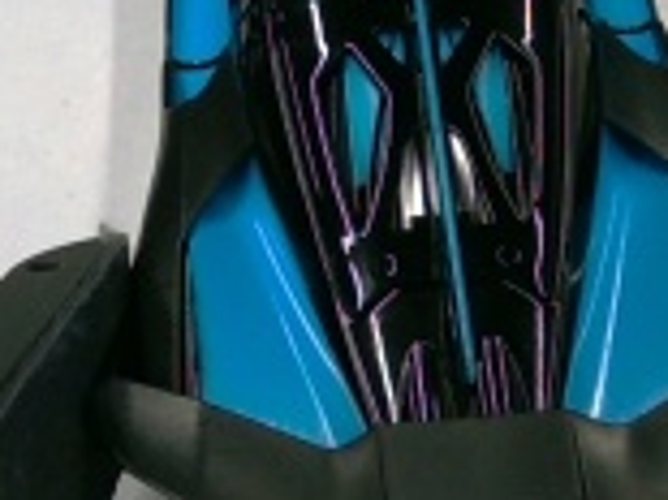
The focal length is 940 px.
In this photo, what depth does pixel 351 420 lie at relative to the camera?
0.078 metres

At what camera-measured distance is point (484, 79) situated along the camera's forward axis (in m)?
0.091

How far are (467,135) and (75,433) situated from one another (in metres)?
0.044

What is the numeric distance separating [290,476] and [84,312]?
2.3 cm

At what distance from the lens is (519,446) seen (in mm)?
70

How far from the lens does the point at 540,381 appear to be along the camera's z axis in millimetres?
78

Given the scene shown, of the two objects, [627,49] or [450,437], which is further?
[627,49]

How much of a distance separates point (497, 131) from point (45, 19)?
92 millimetres

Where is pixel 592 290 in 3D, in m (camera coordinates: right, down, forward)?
(0.023, 0.004, 0.082)

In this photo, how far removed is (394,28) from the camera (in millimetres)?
93

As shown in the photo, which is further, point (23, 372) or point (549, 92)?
point (549, 92)

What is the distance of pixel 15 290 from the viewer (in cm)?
8.0

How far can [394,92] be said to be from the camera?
0.296ft

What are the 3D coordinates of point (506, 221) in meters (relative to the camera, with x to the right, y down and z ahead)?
(0.016, -0.003, 0.084)

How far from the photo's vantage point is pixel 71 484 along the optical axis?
7.6 cm

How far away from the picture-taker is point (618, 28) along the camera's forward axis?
0.319ft

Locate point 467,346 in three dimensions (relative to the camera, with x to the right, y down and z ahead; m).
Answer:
(0.011, 0.008, 0.079)

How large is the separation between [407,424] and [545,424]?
0.41 inches
